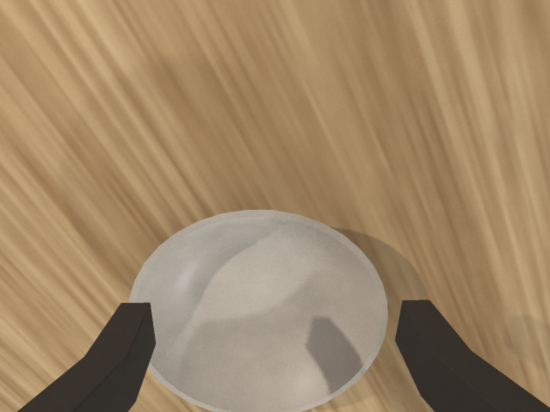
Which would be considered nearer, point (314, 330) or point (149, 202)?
point (149, 202)

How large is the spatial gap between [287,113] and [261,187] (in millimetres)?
35

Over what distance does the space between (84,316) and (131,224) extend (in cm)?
6.2

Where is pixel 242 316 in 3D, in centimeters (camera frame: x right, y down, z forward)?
(-1.7, 5.7, 18.9)

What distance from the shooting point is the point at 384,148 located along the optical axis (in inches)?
6.35

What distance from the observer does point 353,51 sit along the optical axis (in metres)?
0.146

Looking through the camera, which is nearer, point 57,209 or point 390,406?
point 57,209

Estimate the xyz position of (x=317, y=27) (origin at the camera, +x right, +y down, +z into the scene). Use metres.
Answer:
(0.016, -0.068, 0.142)

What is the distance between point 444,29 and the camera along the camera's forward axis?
0.144 m

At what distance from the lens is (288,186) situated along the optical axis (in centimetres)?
16.7

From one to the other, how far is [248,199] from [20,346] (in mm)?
150

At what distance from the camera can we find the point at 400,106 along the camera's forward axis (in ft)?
0.507

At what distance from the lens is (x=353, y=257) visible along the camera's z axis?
0.515 feet

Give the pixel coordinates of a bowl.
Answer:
[261, 312]

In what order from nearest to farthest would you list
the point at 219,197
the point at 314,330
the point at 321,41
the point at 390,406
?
the point at 321,41 → the point at 219,197 → the point at 314,330 → the point at 390,406

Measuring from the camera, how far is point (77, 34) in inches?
5.56

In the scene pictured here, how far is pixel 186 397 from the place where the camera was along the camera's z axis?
181mm

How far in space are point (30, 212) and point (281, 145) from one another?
0.386ft
